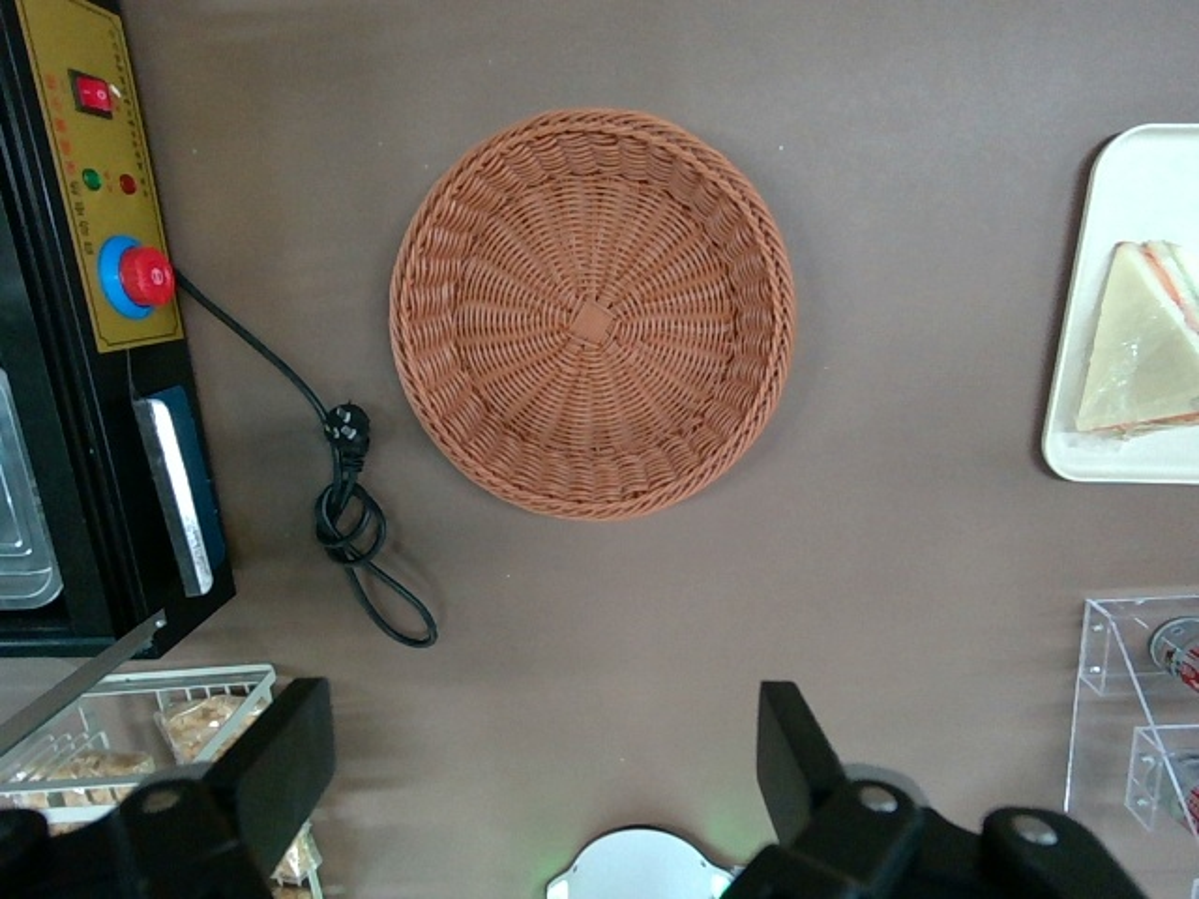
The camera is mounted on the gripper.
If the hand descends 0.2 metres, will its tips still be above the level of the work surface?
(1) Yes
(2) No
(1) Yes
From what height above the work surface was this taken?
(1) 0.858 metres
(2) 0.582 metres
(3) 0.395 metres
(2) 0.582 metres
